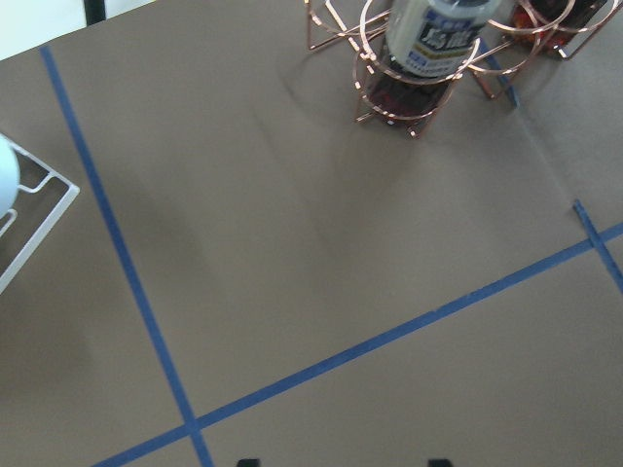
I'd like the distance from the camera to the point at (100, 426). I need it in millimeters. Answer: 384
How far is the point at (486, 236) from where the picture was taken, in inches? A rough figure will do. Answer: 16
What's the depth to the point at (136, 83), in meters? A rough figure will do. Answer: 0.44
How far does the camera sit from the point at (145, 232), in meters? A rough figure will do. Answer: 0.41
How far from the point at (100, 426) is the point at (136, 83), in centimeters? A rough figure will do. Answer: 32
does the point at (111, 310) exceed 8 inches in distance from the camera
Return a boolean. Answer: True
